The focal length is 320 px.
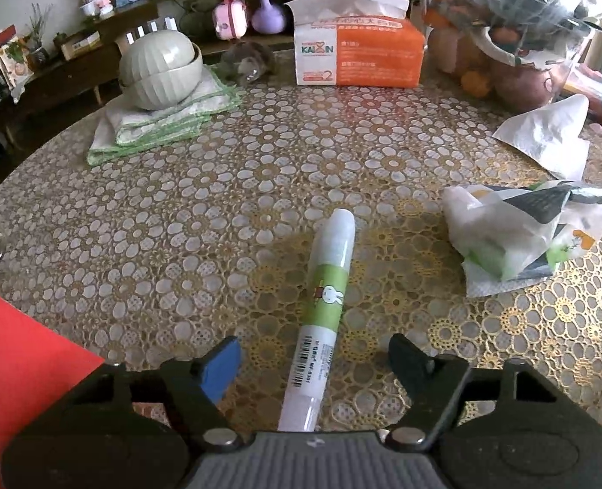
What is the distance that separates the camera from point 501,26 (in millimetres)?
233

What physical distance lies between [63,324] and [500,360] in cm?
28.3

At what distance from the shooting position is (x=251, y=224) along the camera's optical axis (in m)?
0.211

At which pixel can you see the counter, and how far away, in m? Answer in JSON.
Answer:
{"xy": [181, 237], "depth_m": 0.210}

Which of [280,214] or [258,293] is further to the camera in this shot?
[280,214]

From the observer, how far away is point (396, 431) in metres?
0.058

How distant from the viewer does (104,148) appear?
27.0 cm

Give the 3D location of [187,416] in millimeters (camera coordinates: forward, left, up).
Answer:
(66, 28, -41)

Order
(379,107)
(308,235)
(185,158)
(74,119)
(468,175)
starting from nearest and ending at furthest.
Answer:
1. (308,235)
2. (468,175)
3. (185,158)
4. (379,107)
5. (74,119)

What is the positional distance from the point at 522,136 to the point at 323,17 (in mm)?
229

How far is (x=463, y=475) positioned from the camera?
4.1cm

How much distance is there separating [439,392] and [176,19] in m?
1.836

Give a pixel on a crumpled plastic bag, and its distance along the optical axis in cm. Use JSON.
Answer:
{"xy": [528, 237], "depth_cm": 12.8}

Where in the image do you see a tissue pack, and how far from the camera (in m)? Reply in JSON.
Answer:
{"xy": [356, 52], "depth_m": 0.273}

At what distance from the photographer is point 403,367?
116 millimetres

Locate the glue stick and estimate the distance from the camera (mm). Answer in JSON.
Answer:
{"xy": [324, 305], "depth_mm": 157}

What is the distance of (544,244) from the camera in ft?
0.403

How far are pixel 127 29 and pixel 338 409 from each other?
1.800 metres

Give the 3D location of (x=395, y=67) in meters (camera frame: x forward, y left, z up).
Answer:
(0.282, -0.093, 0.183)

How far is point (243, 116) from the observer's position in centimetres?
28.8

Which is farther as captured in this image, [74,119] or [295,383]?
[74,119]
